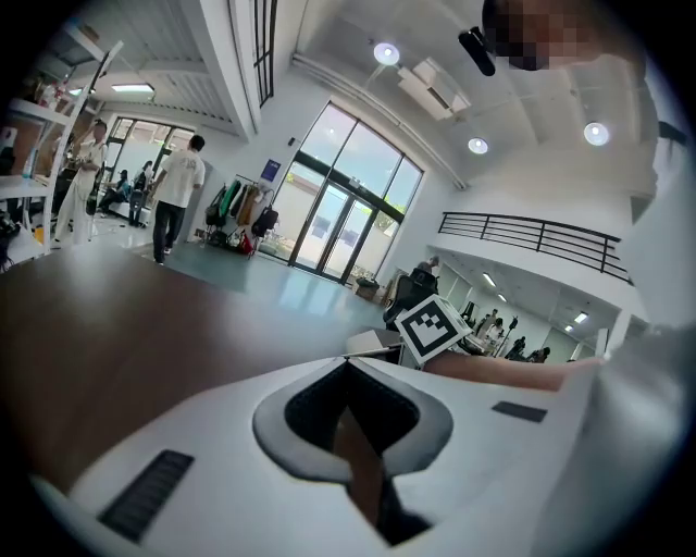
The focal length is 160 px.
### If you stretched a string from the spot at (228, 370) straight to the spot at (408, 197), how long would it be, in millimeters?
~4874 millimeters

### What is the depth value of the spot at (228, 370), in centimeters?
~17.6 centimeters

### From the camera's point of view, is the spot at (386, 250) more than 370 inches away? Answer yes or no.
No

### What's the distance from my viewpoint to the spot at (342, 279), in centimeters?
~431.5 centimeters

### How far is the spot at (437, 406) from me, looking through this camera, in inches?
~2.0 inches

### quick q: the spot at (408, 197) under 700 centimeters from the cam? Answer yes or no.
Yes

